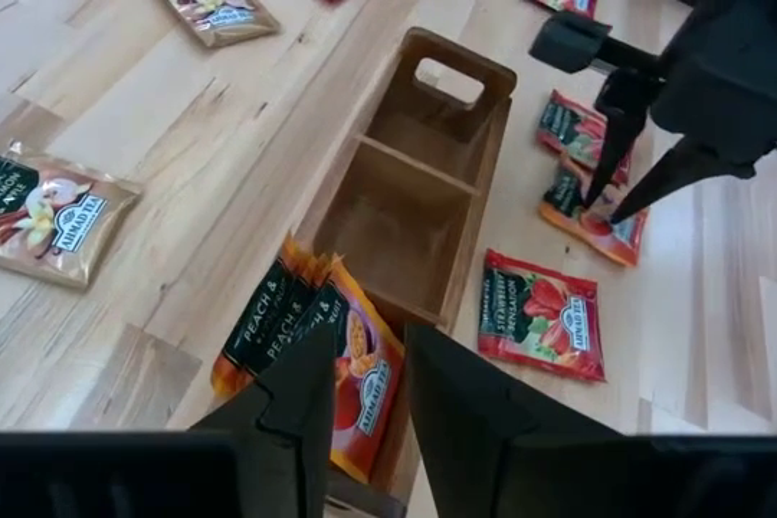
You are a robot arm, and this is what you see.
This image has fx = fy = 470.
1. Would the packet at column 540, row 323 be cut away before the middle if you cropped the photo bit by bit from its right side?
Yes
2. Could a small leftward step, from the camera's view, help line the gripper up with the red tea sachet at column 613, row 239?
No
